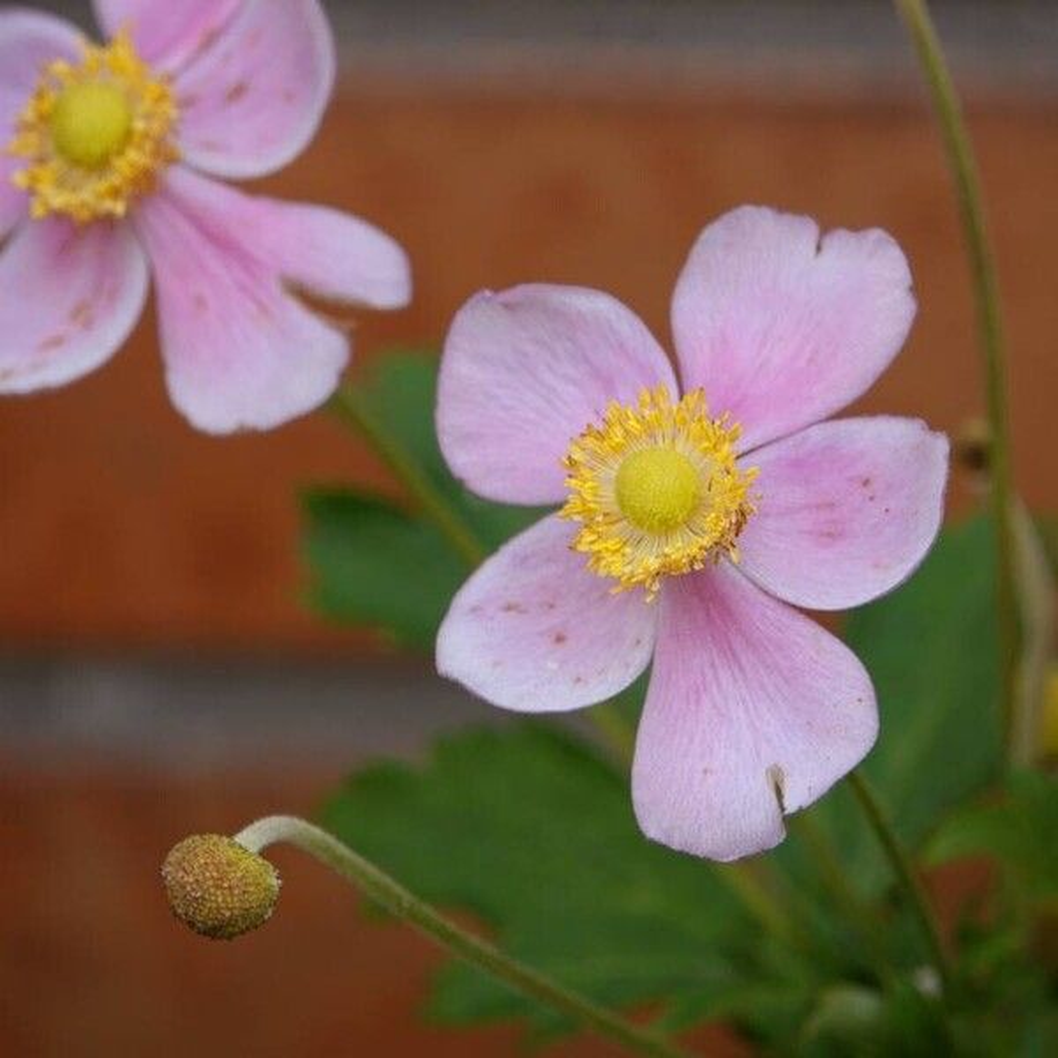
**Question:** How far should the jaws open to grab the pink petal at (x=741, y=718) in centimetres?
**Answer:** 2.0 cm

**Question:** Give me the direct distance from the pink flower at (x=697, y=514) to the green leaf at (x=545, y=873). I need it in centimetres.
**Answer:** 9.4 cm

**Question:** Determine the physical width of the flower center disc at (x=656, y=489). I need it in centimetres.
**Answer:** 1.8 cm

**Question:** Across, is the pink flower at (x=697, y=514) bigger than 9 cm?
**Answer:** no

